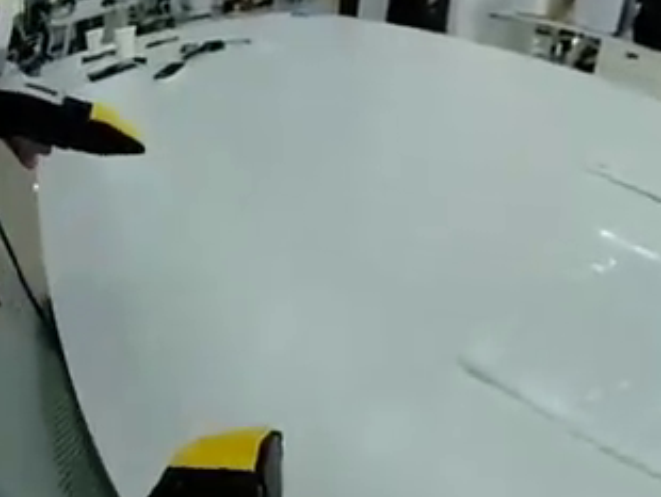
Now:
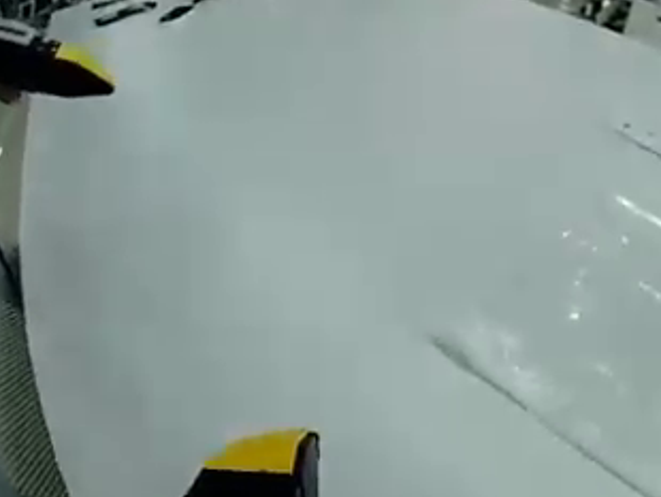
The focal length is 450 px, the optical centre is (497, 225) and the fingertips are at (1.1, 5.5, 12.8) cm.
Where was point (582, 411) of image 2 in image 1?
[595, 417]
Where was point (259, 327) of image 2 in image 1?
[291, 359]
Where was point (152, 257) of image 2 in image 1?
[184, 300]
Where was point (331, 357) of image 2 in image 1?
[362, 383]
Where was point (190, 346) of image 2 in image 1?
[230, 378]
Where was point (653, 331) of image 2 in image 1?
[646, 343]
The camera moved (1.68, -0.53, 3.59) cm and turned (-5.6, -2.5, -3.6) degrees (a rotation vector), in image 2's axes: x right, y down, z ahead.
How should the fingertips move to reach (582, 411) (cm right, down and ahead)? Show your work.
Match in image 1: (595, 417)
Lens distortion: large, but it mostly cancels out here
Corrected for the turn = (595, 417) rotated by (5.6, 2.5, 3.6) degrees = (601, 375)
Shift in y = 375 − 411 = -36 px
Pixels from centre = 375 − 225 = 150 px
Depth = (focal length × move down − pixels from centre × move ahead) ÷ shift = (450 × (-0.53) − 150 × 3.59) ÷ (-36) = (-238.5 − 538.5) ÷ (-36) = -777 ÷ (-36) = 21.6 cm
Right of the camera ≈ 4.4 cm
Down from the camera ≈ 9.6 cm
From the fingertips = (right, down, depth) − fingertips = (4.4, 9.6, 21.6) − (1.1, 5.5, 12.8) = (3.3, 4.1, 8.8) cm
Would closing now pinch that exact spot? no
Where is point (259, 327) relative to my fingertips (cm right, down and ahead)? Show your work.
Match in image 1: (291, 359)
Lens distortion: too large to triangulate
Depth by eye ≈ 21.6 cm
Right of the camera ≈ -13.0 cm
Down from the camera ≈ 5.5 cm
From the fingertips = (right, down, depth) − fingertips = (-13.0, 5.5, 21.6) − (1.1, 5.5, 12.8) = (-14.1, 0.0, 8.8) cm
Would closing now pinch that exact spot? no
